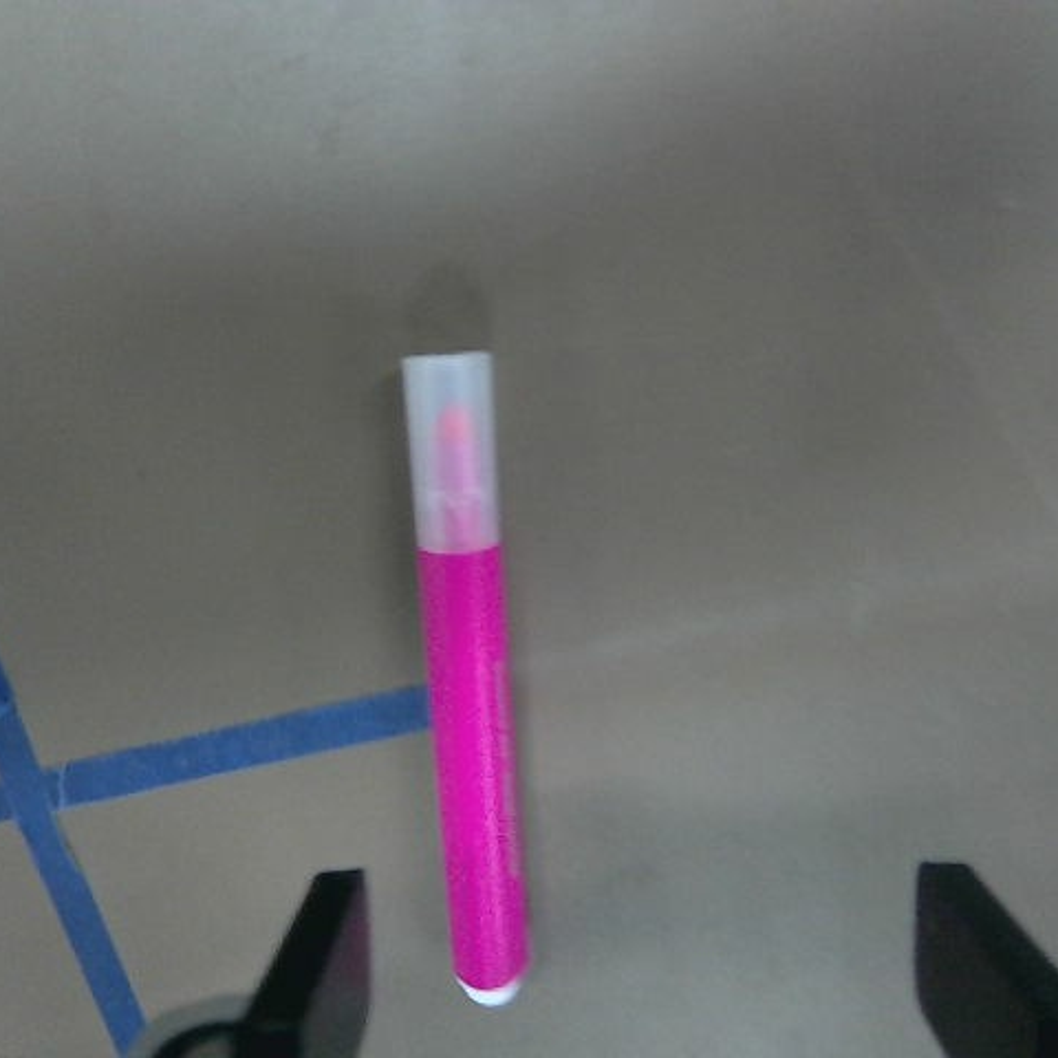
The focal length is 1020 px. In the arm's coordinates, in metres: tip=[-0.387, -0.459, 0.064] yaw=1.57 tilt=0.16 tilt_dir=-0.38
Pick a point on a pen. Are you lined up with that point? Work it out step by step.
Pen: pixel (466, 730)
Where the gripper would land: (630, 713)
Offset right in the image ~ -0.036 m
Offset up in the image ~ 0.000 m
Image right, in the arm's axes = (cos(yaw), sin(yaw)) = (cos(1.57), sin(1.57)) = (0.001, 1.000)
Image up, in the arm's axes = (-sin(yaw), cos(yaw)) = (-1.000, 0.001)
Move = offset right * image right + offset up * image up = -0.036 * (0.001, 1.000) + 0.000 * (-1.000, 0.001) = (0.000, -0.036) m
New position = tip + move = (-0.387, -0.459) + (0.000, -0.036) = (-0.387, -0.495) m
Length of the move = sqrt(0.000**2 + (-0.036)**2) = 0.036 m
Lined up (within 0.02 m)? 0.036 >= 0.02, so no
